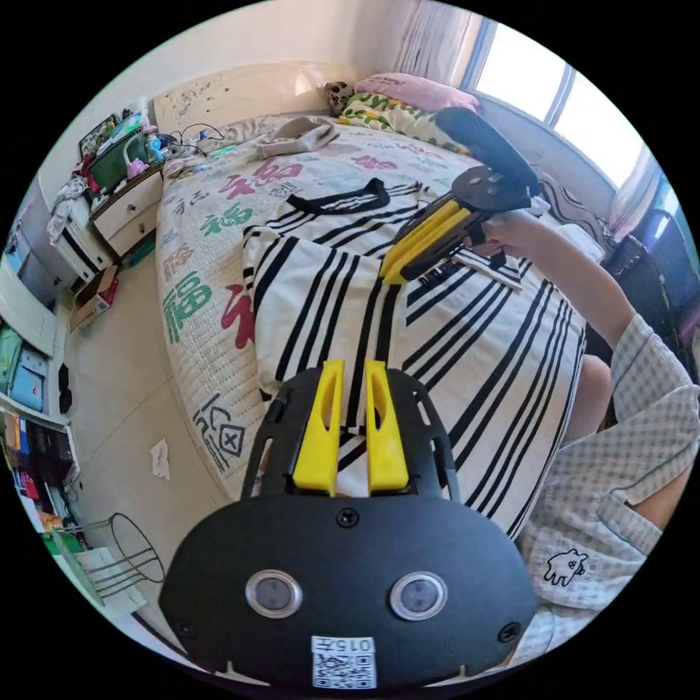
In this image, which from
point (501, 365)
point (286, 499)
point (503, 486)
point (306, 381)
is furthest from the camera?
point (501, 365)

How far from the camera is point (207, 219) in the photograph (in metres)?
0.310

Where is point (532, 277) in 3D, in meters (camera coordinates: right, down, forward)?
(0.393, -0.176, 0.330)

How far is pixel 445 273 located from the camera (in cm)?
28.5

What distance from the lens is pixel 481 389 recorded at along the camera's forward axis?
8.74 inches

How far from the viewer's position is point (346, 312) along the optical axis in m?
0.228

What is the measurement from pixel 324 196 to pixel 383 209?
0.123 m

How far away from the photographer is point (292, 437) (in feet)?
0.242

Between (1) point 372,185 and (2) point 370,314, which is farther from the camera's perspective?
(1) point 372,185

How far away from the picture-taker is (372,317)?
22.9cm

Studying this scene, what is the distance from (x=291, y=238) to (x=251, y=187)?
1.030ft

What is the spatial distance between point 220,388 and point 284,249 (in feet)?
0.633

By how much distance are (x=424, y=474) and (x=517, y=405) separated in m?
0.249

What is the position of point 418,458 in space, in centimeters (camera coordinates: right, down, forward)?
(2.3, 3.7, 6.7)

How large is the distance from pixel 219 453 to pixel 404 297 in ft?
0.928

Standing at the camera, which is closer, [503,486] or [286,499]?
[286,499]

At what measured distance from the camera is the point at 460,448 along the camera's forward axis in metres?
0.194

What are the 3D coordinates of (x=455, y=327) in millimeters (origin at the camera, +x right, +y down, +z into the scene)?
(132, -38, 251)

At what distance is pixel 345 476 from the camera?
0.171 m

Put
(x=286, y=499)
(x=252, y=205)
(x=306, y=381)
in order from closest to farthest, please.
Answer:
(x=286, y=499), (x=306, y=381), (x=252, y=205)

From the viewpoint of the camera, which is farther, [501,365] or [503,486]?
[501,365]

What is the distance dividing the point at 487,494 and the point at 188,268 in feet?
1.760

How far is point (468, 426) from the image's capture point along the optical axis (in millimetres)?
204
